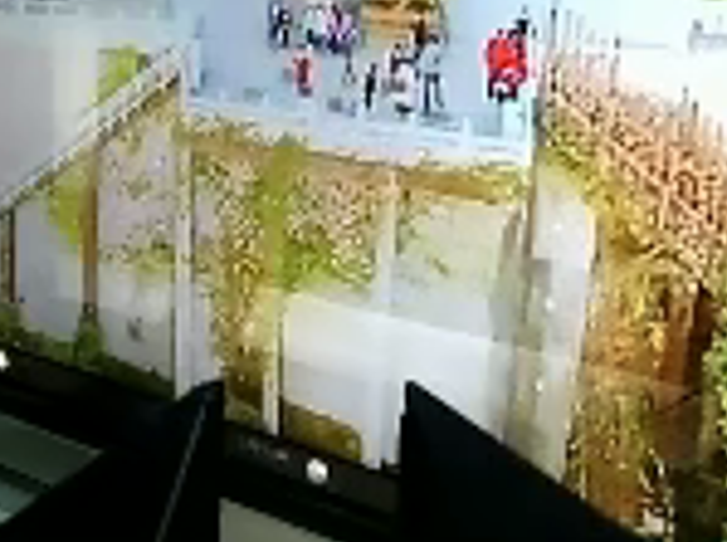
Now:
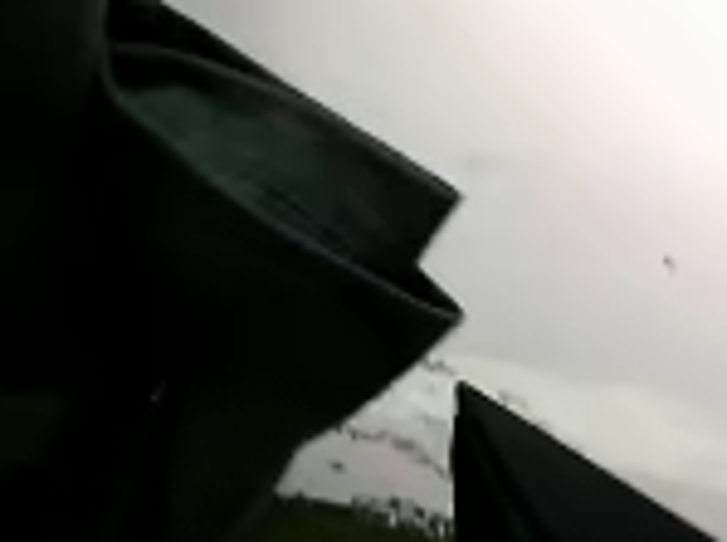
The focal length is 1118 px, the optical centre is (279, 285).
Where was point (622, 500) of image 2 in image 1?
on the gripper
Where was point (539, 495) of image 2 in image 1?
on the gripper
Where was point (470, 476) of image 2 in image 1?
on the gripper
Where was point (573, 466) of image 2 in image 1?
on the gripper
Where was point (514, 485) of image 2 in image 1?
on the gripper
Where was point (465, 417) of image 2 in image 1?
on the gripper
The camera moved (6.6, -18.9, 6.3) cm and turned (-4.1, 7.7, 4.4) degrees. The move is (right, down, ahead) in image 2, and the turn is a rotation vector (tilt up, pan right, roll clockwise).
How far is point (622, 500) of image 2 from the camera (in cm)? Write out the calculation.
Match in image 1: it moves with the camera, so can't triangulate
Depth by eye ≈ 12.2 cm
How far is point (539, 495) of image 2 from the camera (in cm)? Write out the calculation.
Match in image 1: it moves with the camera, so can't triangulate
Depth by eye ≈ 12.5 cm
